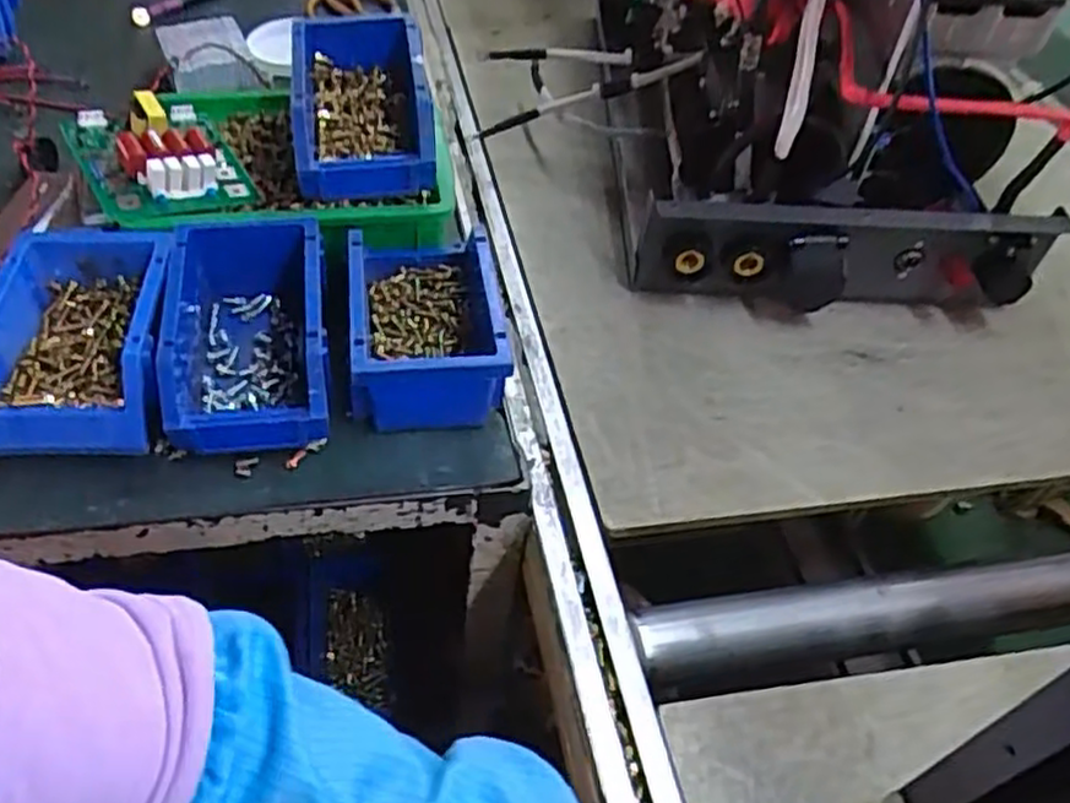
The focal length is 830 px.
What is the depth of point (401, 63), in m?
0.622
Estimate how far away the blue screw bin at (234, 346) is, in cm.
57.1
